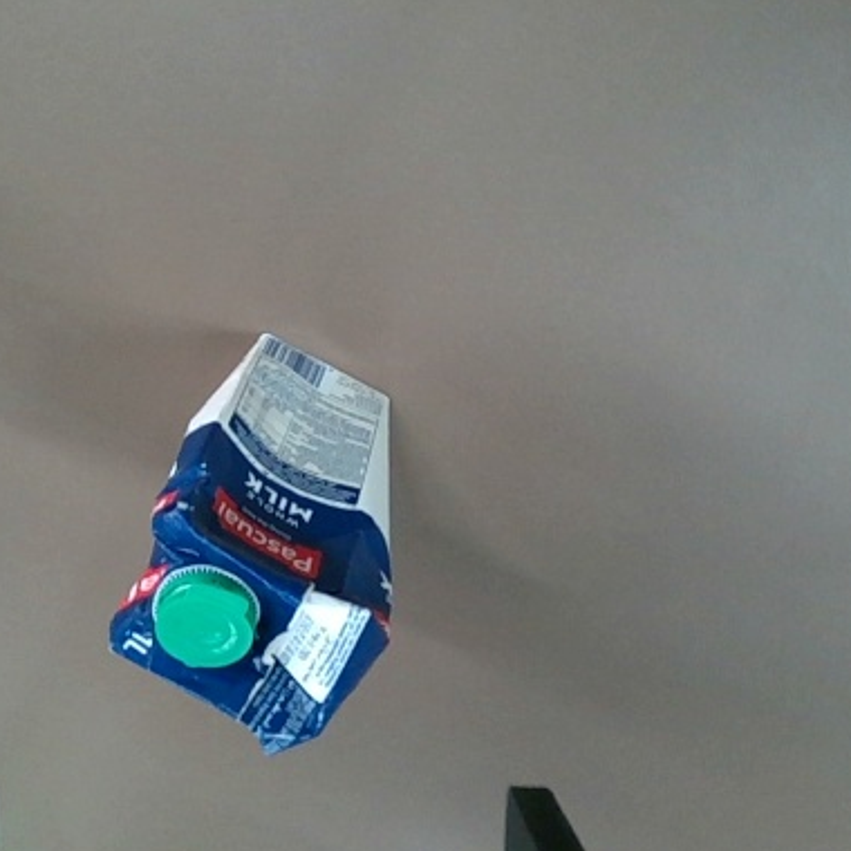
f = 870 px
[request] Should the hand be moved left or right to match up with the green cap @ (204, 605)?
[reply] left
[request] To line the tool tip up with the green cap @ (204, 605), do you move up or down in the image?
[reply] up
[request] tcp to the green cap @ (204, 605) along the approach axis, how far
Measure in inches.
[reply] roughly 3.8 inches
